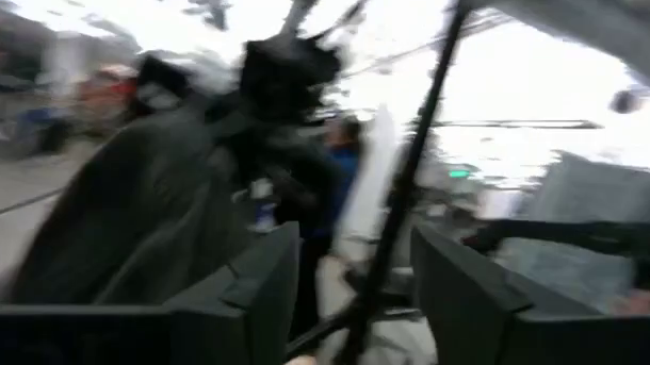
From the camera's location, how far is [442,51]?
1.932ft

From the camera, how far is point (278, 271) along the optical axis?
7.5cm

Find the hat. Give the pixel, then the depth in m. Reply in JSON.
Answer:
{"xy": [143, 213], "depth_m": 0.182}

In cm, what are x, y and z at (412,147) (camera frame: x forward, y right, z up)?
(62.0, 15.8, 6.3)

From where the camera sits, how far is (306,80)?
0.862ft

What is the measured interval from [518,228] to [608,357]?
2.457ft

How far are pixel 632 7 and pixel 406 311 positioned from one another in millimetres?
2482

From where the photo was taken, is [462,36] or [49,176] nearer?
[462,36]

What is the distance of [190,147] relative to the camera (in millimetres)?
202

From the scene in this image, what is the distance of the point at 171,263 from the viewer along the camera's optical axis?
6.93 inches

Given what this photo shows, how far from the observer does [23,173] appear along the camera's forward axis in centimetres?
367.9

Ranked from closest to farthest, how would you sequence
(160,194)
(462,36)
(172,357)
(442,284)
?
(172,357), (442,284), (160,194), (462,36)

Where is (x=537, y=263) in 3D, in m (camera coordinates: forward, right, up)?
(1.975, 1.232, -0.469)

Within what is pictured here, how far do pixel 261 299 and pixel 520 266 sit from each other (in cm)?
236.8

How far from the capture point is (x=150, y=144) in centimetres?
18.9

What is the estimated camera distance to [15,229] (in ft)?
8.48

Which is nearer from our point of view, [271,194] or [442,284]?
[442,284]

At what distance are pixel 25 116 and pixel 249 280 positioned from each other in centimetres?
571.0
